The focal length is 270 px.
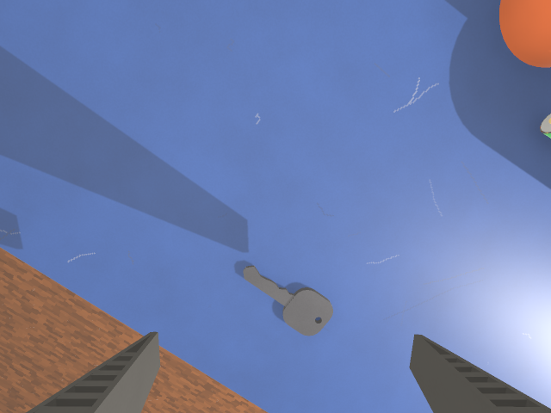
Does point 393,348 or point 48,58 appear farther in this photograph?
point 393,348

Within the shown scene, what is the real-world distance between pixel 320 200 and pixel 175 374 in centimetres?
109.0

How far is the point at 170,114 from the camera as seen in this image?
0.429 feet

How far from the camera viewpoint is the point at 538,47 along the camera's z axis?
0.387 ft

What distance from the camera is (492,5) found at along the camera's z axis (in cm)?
12.6

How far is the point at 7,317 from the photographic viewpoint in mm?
905

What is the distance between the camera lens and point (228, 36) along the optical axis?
0.411ft

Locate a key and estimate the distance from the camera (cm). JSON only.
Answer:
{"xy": [294, 304], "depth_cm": 14.7}

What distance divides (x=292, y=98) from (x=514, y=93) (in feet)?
0.362

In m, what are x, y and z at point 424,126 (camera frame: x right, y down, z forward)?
(0.075, -0.040, 0.135)

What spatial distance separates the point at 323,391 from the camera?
0.529 feet

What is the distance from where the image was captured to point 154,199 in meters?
0.138

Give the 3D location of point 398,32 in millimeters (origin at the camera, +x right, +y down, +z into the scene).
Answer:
(58, -82, 127)

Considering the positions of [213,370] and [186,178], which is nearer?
[186,178]

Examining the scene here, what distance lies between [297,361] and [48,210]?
157mm

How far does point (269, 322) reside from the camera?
0.152 meters

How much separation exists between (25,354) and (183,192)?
125.4 cm

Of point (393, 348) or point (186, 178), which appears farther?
point (393, 348)
